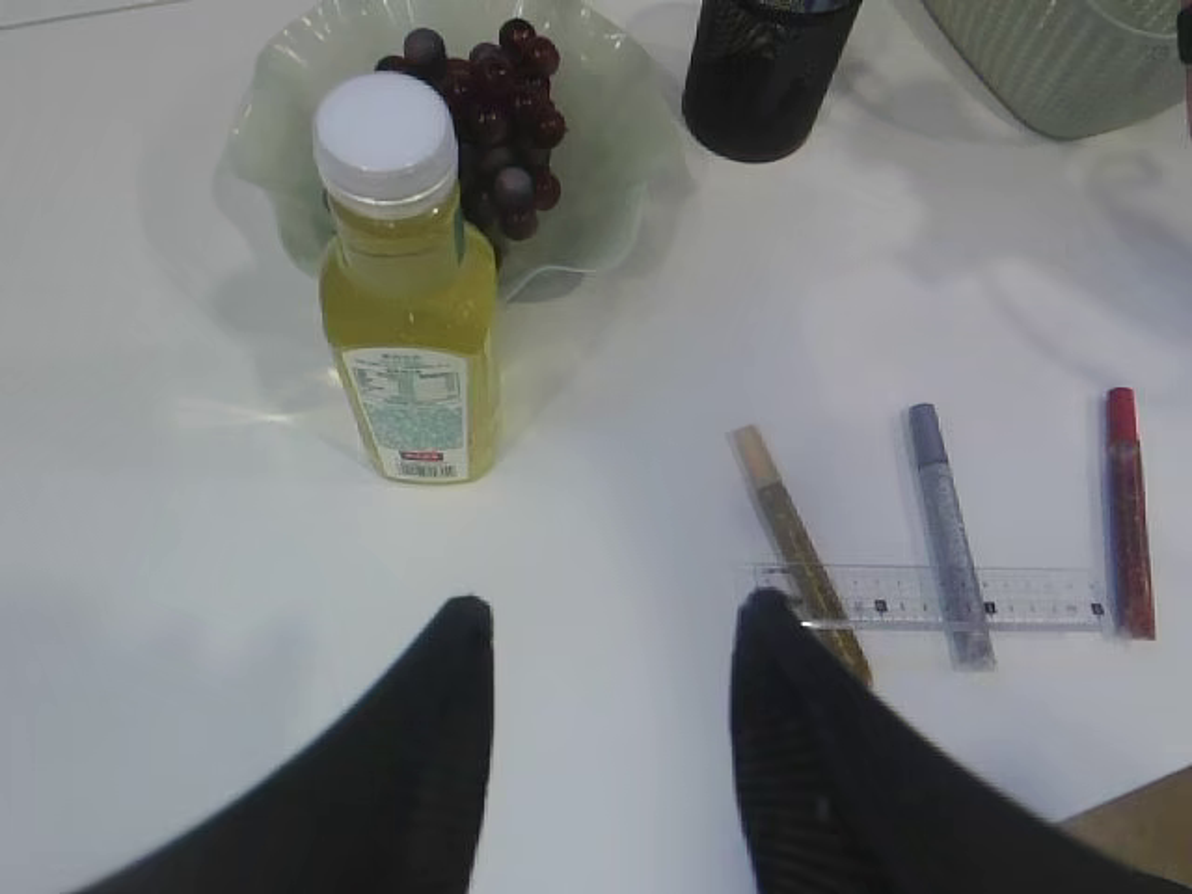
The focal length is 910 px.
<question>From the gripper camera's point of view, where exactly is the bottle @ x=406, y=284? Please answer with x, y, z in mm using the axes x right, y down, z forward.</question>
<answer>(-62, -43, 299)</answer>
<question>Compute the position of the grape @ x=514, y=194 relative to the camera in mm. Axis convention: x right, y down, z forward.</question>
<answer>(-39, -105, 432)</answer>
